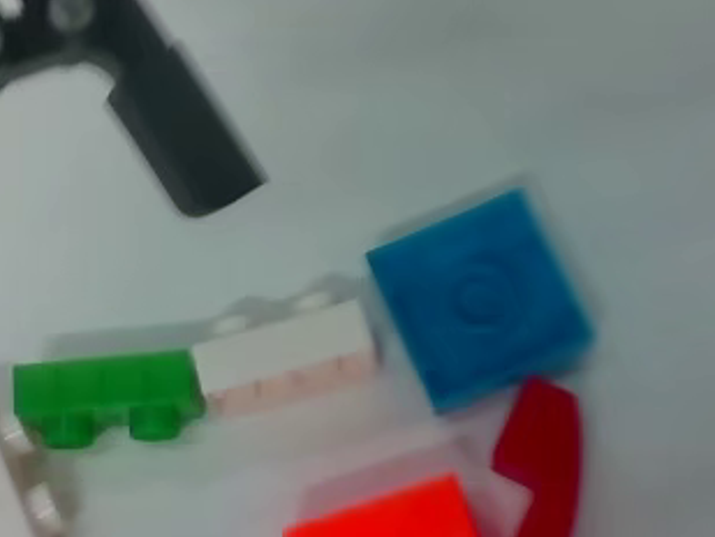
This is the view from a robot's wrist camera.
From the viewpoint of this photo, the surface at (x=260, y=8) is 29.1 cm away.
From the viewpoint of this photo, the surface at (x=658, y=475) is 25.0 cm away.
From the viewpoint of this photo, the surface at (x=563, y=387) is 25.7 cm away.
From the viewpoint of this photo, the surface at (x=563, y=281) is 25.5 cm away.
